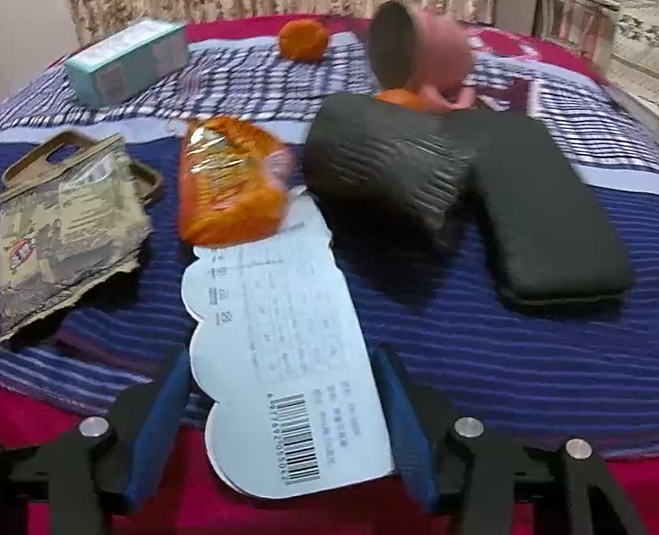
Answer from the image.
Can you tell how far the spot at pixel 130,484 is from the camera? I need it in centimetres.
approx. 5.9 cm
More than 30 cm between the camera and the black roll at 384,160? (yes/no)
no
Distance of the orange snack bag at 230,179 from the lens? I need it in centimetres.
approx. 17.3 cm
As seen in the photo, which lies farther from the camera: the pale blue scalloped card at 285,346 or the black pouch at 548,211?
the black pouch
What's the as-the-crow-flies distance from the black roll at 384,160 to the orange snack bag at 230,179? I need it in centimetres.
approx. 7.0 cm
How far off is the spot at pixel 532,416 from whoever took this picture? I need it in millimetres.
approx. 127 mm
